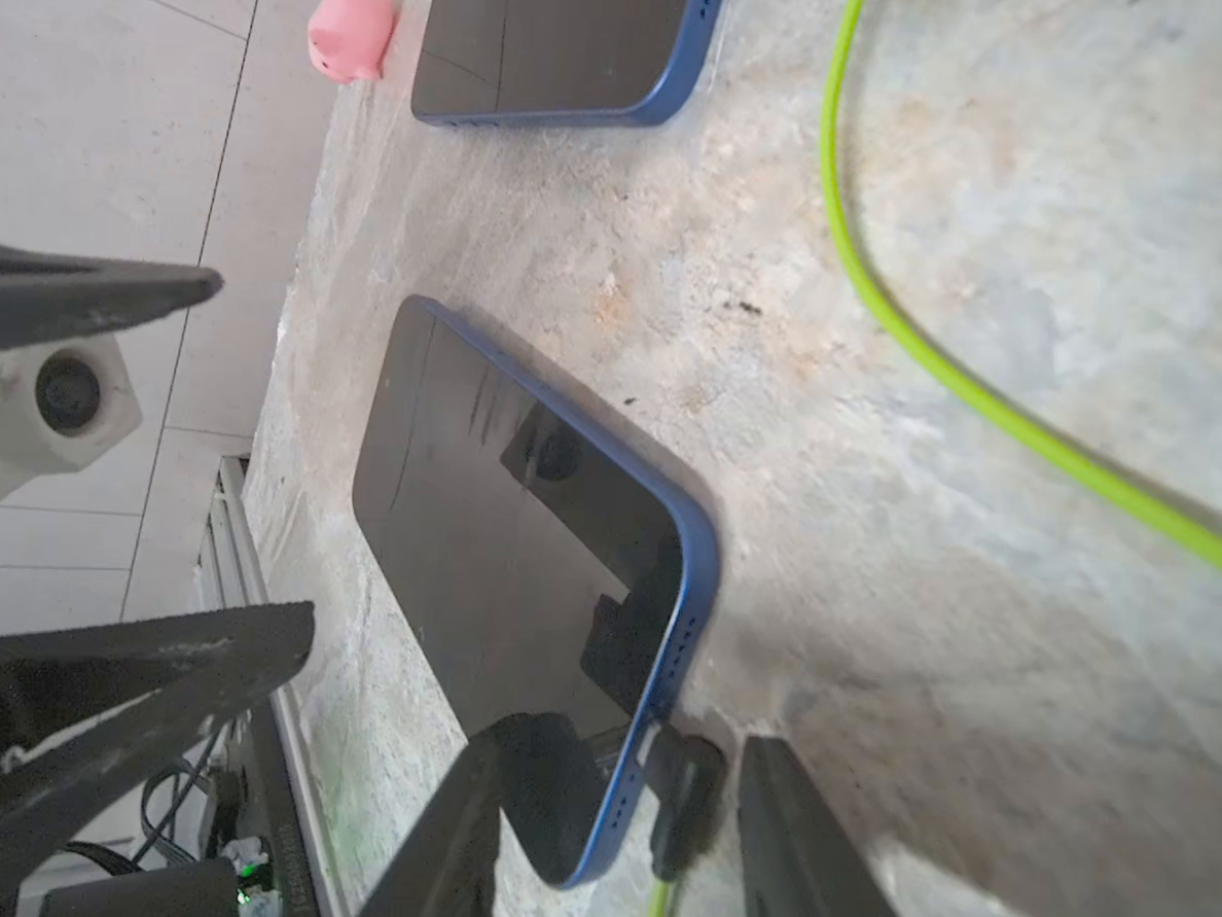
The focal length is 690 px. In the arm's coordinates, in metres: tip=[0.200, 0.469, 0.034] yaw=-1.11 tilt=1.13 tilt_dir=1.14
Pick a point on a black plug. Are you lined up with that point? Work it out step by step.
Black plug: at (687, 764)
Spot straight below the gripper: (699, 759)
Gap right in the image: about -0.002 m
Gap up in the image: about 0.000 m
Image right, in the arm's axes = (cos(yaw), sin(yaw)) = (cos(-1.11), sin(-1.11)) = (0.445, -0.896)
Image up, in the arm's axes = (-sin(yaw), cos(yaw)) = (0.896, 0.445)
Move = gap right * image right + gap up * image up = -0.002 * (0.445, -0.896) + 0.000 * (0.896, 0.445) = (-0.001, 0.002) m
Goal = tip + move = (0.200, 0.469) + (-0.001, 0.002) = (0.199, 0.471) m
Length of the move = sqrt((-0.001)^2 + 0.002^2) = 0.002 m
Lined up (within 0.02 m)? 0.002 < 0.02, so yes
